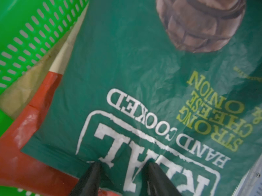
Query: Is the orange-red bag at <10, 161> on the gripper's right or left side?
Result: Left
